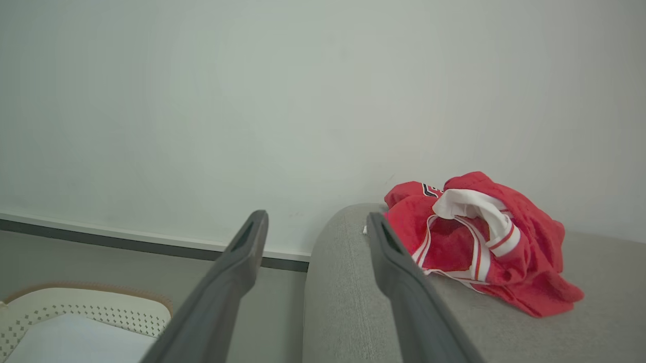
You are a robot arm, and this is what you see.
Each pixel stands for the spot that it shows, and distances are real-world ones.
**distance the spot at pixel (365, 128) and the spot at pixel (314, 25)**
Looks like 22.9 cm.

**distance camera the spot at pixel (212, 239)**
Somewhere near 70.8 cm.

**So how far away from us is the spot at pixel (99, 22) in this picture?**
Roughly 48.6 cm from the viewpoint.

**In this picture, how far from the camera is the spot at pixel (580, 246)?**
It's roughly 43.3 cm from the lens.

